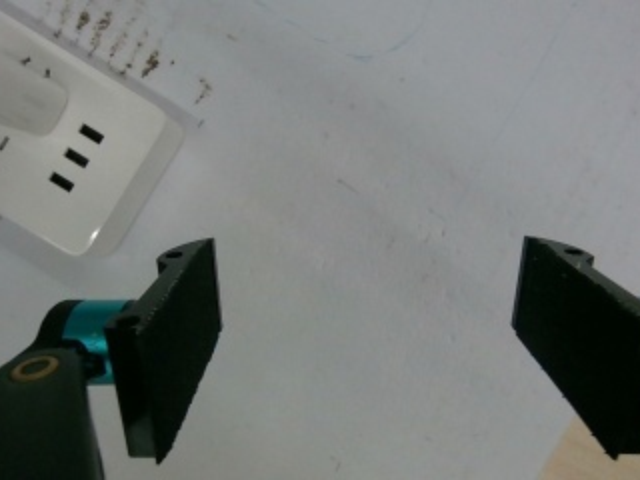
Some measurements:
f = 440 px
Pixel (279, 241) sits 243 millimetres from the camera.
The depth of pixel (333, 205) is 243 millimetres.
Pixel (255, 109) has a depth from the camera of 243 millimetres.
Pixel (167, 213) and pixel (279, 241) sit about 64 millimetres from each other.
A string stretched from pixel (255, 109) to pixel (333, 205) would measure 69 millimetres.
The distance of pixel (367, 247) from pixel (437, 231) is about 40 millimetres.
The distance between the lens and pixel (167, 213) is 242 millimetres.
